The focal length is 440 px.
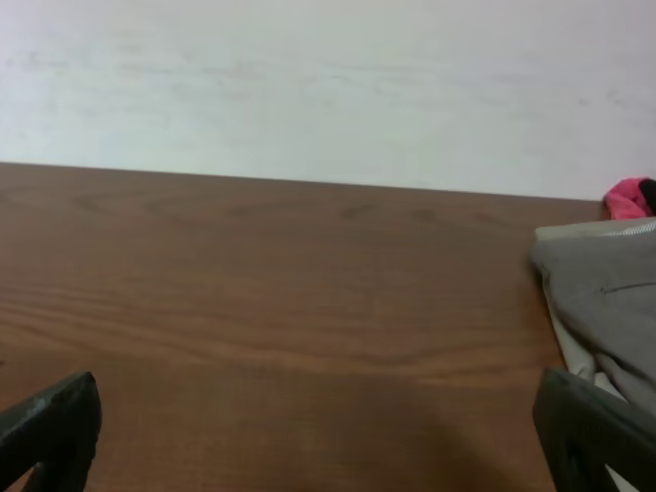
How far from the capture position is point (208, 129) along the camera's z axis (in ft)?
1.843

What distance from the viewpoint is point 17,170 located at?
59.1 centimetres

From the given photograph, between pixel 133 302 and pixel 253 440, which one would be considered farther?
pixel 133 302

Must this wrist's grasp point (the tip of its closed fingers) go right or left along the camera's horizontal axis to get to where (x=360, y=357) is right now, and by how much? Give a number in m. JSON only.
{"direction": "right", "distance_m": 0.027}

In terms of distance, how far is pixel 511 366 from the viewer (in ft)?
1.091

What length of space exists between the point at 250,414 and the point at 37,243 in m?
0.312

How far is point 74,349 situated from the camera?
0.324 m

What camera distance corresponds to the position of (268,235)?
1.557ft

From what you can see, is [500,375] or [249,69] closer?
[500,375]

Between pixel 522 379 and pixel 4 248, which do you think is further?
pixel 4 248

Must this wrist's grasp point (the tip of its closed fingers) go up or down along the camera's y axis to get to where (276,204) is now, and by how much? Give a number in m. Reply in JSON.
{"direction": "up", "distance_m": 0.085}

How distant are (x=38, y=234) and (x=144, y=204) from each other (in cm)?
11.5

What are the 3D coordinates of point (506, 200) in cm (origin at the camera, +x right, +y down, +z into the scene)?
(22.5, -5.8, 56.8)

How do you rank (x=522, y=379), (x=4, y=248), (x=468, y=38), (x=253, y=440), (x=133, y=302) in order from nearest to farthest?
(x=253, y=440) < (x=522, y=379) < (x=133, y=302) < (x=4, y=248) < (x=468, y=38)

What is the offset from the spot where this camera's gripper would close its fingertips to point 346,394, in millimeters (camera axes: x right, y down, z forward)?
(16, 67, 209)

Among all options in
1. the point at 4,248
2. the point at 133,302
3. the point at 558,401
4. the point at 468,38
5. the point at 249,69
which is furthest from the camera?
the point at 249,69

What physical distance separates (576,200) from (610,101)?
0.124m

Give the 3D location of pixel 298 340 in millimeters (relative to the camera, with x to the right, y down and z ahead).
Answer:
(-23, 74, 345)

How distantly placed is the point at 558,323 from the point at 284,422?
0.763 feet

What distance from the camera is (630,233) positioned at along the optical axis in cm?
42.2

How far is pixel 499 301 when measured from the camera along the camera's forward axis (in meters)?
0.397

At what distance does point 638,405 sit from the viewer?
27.0cm

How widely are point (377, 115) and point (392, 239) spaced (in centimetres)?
16.3

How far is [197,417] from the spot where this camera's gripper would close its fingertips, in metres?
0.216

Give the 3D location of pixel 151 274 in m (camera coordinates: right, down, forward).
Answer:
(-0.165, 0.026, 0.408)

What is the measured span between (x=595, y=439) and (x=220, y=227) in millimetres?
445

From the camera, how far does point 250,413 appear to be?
0.286 meters
